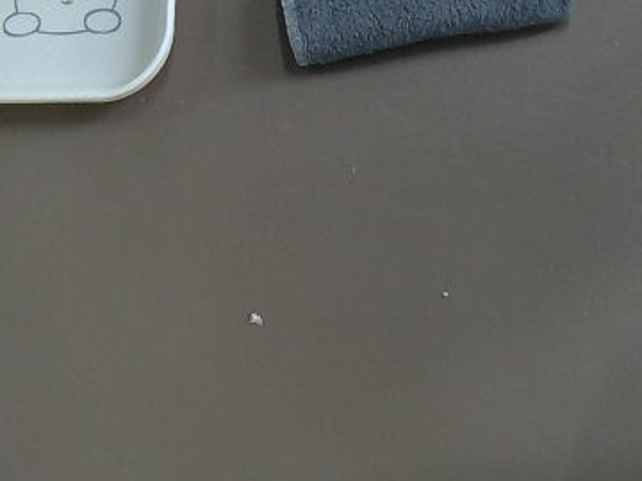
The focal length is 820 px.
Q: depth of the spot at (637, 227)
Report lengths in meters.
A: Around 0.347m.
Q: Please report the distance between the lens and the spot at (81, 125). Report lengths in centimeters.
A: Around 39.0cm.
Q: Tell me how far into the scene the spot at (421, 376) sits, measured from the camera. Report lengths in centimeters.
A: Around 35.2cm.
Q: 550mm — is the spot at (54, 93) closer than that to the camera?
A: Yes.
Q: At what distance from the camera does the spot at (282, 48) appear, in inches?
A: Around 15.0in.
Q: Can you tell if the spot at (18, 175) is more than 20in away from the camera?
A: No.
